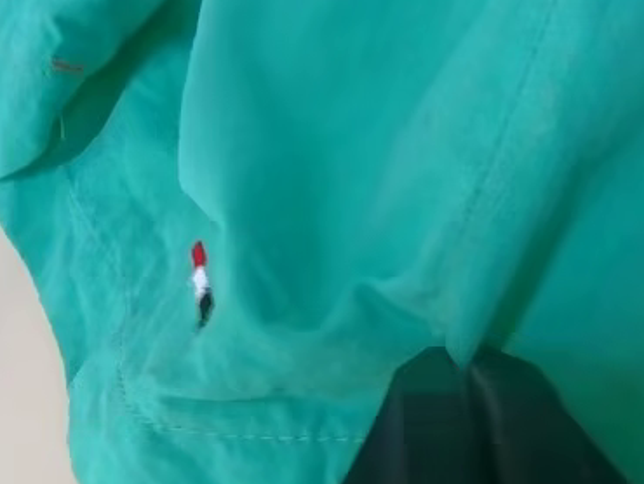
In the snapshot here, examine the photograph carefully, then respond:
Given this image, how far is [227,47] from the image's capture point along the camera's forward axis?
14.8 cm

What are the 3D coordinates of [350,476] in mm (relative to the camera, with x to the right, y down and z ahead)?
(3, 24, 69)

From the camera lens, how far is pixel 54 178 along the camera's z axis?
0.216m

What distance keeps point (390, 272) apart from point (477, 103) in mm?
27

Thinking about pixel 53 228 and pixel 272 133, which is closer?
pixel 272 133

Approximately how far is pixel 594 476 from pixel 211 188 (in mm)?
86

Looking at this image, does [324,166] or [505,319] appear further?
[324,166]

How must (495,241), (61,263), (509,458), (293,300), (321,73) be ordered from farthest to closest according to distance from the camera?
(61,263) > (321,73) > (293,300) > (495,241) > (509,458)

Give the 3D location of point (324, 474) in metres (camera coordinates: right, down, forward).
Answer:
(0.000, 0.036, 0.105)

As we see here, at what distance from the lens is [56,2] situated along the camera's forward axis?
8.07 inches

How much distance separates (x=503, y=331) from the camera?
9.3 cm

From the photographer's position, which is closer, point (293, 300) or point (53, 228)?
point (293, 300)

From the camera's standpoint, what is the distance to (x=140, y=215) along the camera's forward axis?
18.6 centimetres

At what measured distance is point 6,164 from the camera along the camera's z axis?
0.226m

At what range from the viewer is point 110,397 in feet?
0.451

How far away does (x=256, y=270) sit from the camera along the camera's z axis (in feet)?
0.380

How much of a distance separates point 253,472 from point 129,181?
4.21 inches

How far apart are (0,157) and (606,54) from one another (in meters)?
0.193

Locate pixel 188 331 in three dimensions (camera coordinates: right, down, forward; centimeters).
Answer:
(-2.4, 1.6, 12.7)

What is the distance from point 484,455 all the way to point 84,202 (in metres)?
0.160

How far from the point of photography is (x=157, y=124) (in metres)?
0.200

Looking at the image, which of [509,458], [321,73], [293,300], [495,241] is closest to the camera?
[509,458]

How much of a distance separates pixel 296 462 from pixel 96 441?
0.047m
